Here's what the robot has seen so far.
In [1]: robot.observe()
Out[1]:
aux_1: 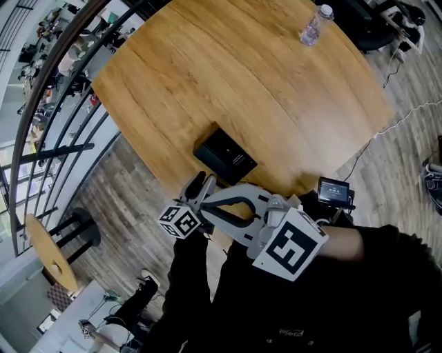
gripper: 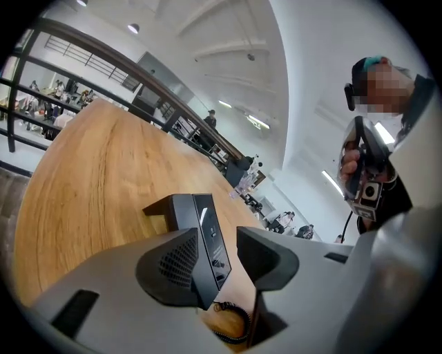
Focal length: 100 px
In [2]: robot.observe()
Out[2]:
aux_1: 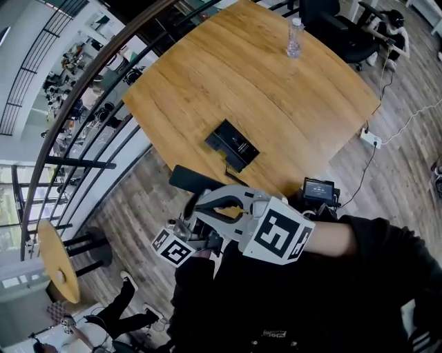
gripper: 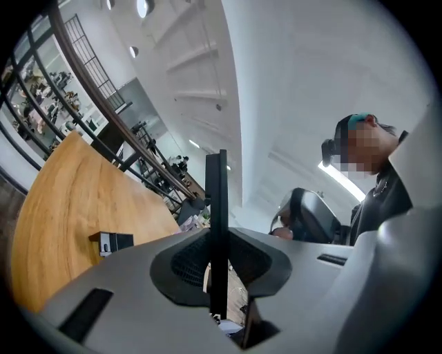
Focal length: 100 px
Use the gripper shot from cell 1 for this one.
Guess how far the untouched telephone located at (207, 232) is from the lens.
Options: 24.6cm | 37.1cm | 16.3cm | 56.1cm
16.3cm
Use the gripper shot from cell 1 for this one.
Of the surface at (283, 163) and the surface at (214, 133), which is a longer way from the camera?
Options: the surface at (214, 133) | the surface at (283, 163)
the surface at (283, 163)
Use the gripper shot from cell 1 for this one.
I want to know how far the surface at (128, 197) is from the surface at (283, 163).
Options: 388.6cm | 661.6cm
388.6cm
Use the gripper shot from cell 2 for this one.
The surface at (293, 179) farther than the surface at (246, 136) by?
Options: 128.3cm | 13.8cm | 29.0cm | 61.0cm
128.3cm
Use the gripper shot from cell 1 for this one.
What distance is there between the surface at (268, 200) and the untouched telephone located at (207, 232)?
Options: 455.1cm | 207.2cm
455.1cm
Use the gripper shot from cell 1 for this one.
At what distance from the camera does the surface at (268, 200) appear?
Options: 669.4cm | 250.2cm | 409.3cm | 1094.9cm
409.3cm
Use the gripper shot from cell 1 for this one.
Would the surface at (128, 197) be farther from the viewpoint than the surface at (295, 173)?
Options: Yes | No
No
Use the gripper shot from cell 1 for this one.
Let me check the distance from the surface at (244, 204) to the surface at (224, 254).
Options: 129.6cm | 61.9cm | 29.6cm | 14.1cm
61.9cm
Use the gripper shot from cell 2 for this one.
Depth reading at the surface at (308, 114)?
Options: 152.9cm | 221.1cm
152.9cm
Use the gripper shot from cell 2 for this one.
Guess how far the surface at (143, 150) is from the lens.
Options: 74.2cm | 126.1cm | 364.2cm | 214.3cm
74.2cm
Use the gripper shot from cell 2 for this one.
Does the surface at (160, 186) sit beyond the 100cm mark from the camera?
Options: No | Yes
Yes
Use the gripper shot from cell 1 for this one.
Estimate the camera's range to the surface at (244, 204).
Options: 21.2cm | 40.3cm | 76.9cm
76.9cm
